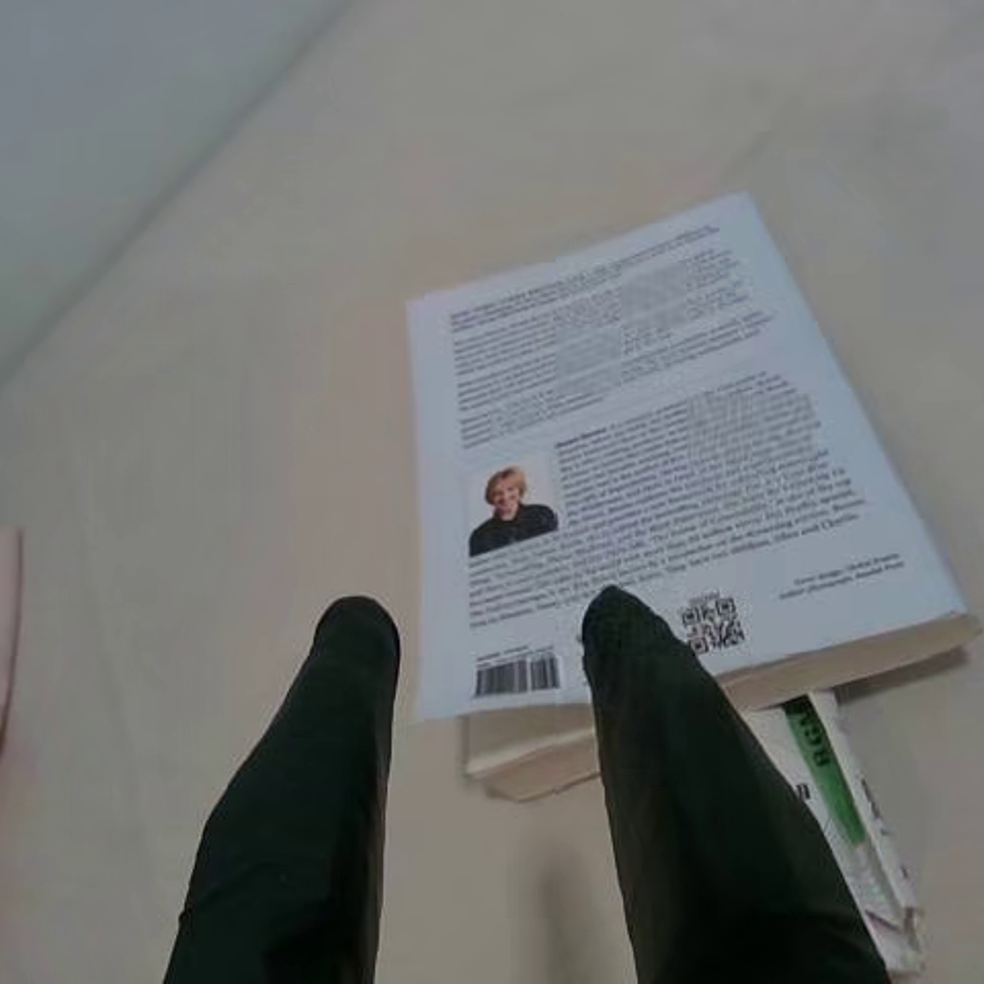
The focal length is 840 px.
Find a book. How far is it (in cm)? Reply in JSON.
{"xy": [640, 421], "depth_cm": 27.6}
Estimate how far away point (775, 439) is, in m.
0.247
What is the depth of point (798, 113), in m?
0.334
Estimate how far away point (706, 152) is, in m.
0.357
